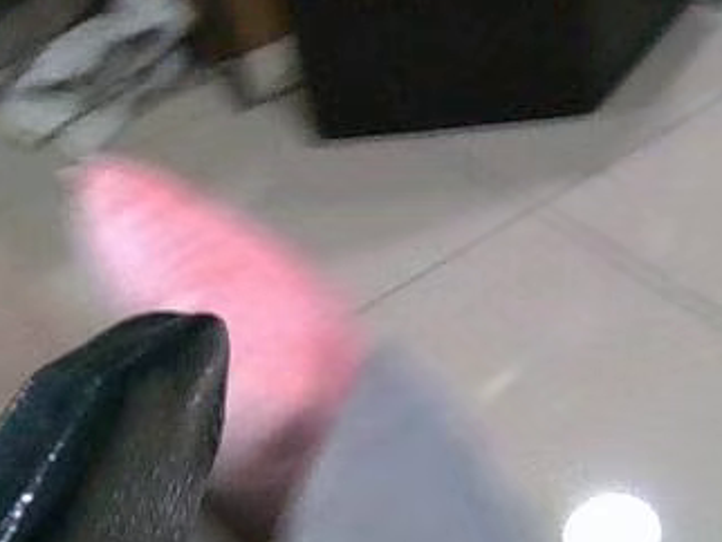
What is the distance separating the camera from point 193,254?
503 millimetres

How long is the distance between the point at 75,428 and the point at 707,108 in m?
1.084

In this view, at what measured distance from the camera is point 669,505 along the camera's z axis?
696 millimetres

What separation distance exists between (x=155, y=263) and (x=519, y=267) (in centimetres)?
49.2

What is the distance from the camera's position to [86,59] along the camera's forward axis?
1297mm

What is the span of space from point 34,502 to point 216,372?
4.2 centimetres

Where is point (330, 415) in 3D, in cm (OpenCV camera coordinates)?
(-1.2, 6.1, 39.0)

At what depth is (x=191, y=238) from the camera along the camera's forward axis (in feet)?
1.693

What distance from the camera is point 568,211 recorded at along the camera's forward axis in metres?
0.960

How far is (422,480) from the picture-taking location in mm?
332

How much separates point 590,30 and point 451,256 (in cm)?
31.4

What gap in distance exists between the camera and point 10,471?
0.228ft

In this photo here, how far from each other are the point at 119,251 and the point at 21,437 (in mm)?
461

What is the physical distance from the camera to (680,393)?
2.534 feet

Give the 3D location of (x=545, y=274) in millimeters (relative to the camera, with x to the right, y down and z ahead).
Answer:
(185, 4, 900)

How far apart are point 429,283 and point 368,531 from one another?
2.038 ft

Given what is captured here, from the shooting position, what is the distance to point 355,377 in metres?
0.405

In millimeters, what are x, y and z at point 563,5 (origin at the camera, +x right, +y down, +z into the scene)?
(225, -294, 992)
